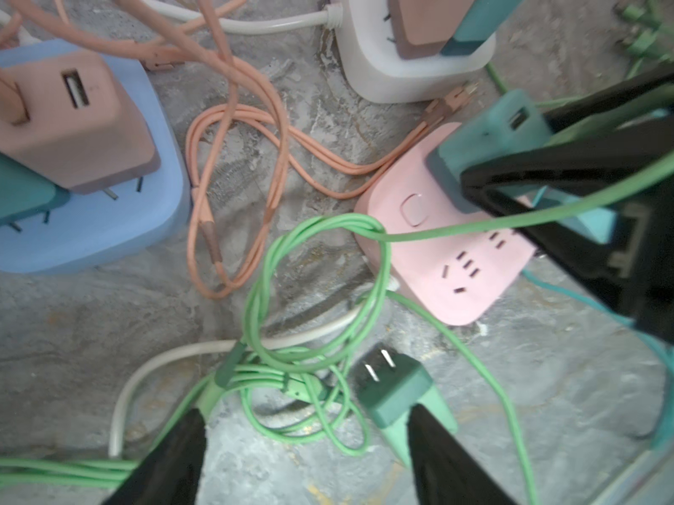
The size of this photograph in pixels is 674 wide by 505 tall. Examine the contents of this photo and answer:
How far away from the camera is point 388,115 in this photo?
0.205m

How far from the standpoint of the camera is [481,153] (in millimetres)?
141

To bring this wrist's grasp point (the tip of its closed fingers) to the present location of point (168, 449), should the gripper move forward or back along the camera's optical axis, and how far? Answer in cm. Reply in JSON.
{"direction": "back", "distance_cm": 2.4}

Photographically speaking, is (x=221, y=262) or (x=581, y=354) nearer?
(x=221, y=262)

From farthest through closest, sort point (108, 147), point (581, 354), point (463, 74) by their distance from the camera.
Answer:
point (581, 354) → point (463, 74) → point (108, 147)

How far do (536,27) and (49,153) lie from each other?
13.08 inches

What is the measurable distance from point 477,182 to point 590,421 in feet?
0.701

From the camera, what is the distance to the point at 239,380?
0.505 ft

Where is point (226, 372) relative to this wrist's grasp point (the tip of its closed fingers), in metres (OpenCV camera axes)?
(-0.042, 0.001, 0.038)

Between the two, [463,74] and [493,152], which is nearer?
[493,152]

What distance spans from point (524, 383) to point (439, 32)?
0.732 ft

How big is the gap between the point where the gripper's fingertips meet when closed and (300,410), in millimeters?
90

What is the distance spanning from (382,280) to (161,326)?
126 millimetres

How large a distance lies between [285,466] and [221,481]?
3.7 cm

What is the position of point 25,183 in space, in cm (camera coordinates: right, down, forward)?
(-11.3, -2.4, 9.1)

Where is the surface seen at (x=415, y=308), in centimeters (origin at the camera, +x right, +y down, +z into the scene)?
(4.6, 3.2, 17.7)

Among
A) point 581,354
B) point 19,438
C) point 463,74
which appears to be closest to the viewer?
point 19,438

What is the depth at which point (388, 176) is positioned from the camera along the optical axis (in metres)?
0.167

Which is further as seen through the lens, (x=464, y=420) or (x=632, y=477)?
(x=632, y=477)

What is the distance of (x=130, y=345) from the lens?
0.148 m

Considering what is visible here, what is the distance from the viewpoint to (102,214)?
123 millimetres

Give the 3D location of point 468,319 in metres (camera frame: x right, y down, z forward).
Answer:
(0.075, 0.037, 0.175)

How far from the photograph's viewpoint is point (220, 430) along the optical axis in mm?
158

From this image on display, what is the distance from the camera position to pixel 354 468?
0.179 meters

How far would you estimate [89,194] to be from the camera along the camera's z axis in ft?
0.391

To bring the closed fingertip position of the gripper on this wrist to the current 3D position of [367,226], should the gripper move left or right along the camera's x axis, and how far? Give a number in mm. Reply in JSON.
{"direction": "right", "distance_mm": 25}

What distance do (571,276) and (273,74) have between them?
0.189 meters
